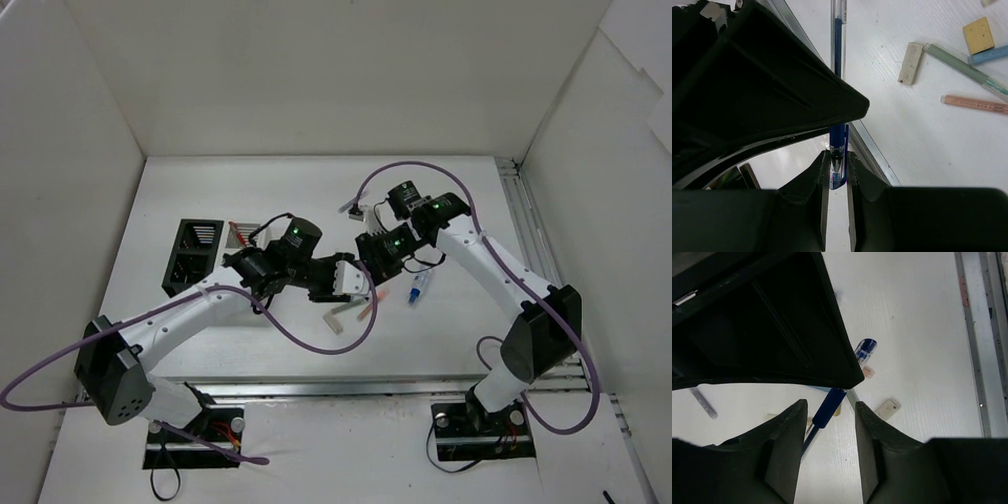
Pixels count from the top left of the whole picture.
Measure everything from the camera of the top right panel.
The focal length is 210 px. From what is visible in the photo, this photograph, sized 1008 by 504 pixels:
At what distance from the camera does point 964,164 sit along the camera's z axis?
0.904 feet

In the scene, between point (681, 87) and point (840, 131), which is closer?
point (681, 87)

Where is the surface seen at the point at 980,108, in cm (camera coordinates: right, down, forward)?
(16.8, -2.0, 24.3)

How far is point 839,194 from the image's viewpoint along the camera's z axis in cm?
46.7

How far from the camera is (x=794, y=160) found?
545mm

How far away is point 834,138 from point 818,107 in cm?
3.5

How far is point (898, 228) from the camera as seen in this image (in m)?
0.03

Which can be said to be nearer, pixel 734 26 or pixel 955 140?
pixel 734 26

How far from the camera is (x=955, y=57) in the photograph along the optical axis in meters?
0.24

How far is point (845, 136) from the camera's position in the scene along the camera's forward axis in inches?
5.62

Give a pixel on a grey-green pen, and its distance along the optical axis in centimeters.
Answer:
(959, 64), 24.2 centimeters

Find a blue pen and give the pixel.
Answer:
[839, 133]

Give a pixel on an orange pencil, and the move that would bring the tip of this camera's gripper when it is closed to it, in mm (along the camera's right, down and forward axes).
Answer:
[978, 104], offset (166, -46, 93)

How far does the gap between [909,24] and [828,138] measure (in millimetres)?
258

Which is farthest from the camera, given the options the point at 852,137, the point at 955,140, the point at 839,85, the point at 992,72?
the point at 852,137

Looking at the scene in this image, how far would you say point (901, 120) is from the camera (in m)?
0.32

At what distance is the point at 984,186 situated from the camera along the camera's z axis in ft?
0.88

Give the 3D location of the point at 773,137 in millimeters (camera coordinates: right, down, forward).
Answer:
(-29, 6, 94)

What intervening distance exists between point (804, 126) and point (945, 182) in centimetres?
27.6

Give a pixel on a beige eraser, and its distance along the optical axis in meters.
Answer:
(911,63), 0.275 meters

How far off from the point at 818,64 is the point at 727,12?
48mm

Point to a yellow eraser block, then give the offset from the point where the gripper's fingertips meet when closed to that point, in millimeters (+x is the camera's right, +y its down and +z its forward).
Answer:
(978, 34), offset (151, -118, 71)

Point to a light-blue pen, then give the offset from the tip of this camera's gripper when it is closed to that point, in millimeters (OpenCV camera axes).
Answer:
(993, 53), offset (167, -98, 70)
